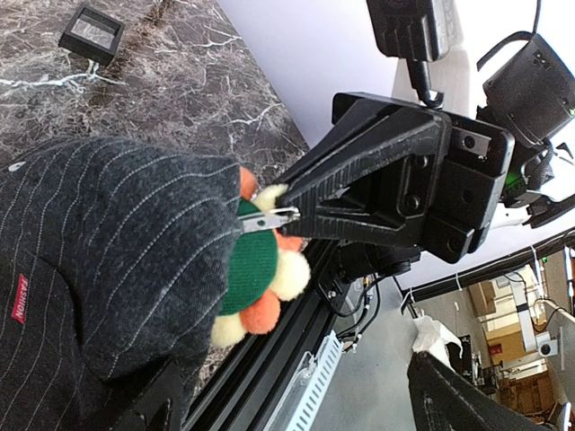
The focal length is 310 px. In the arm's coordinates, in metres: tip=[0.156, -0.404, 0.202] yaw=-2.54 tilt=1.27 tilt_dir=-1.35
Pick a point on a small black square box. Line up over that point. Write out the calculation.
Small black square box: at (92, 33)
Where the gripper would land: (106, 380)
Offset right in the picture ≈ -0.169 m
Offset up in the picture ≈ 0.330 m
Picture right, in the arm's axes = (cos(yaw), sin(yaw)) = (cos(-2.54), sin(-2.54)) = (-0.824, -0.566)
Picture up, in the arm's axes = (-sin(yaw), cos(yaw)) = (0.566, -0.824)
Move = offset right × picture right + offset up × picture up = -0.169 × (-0.824, -0.566) + 0.330 × (0.566, -0.824) = (0.326, -0.176) m
Target = tip + move = (0.156, -0.404) + (0.326, -0.176) = (0.482, -0.580) m
Distance to move = √(0.326² + (-0.176)²) = 0.370 m
Lined up already (within 0.02 m)? 0.370 ≥ 0.02, so no
